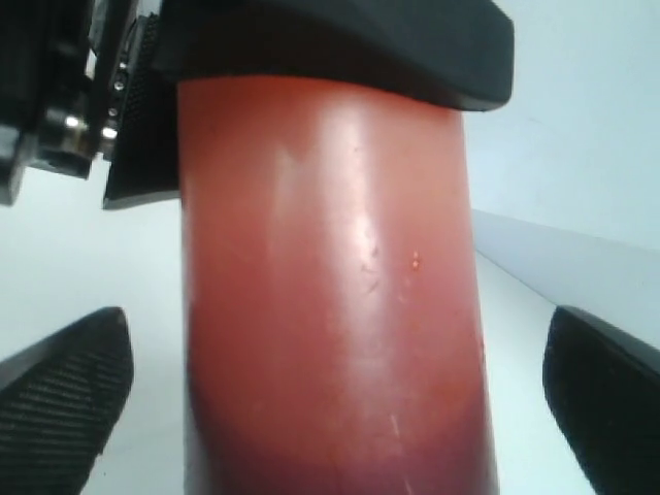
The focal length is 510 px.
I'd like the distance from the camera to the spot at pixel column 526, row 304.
roughly 49.7 centimetres
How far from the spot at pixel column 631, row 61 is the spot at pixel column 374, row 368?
roughly 34.0 centimetres
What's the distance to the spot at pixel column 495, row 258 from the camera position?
roughly 55.2 centimetres
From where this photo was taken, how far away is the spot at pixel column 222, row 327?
roughly 8.9 centimetres
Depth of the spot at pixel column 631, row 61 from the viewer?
roughly 33.5 centimetres
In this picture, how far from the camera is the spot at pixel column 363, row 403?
roughly 8.4 centimetres
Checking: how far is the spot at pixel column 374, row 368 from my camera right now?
roughly 8.6 centimetres
